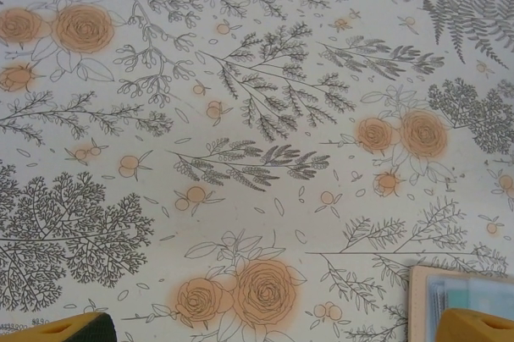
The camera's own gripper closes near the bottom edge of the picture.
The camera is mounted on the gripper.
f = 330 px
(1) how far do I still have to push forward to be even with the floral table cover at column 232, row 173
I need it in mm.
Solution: Around 145 millimetres forward.
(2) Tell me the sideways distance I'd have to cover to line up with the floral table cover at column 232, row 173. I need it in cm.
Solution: Roughly 2.7 centimetres to the left for the floral table cover at column 232, row 173.
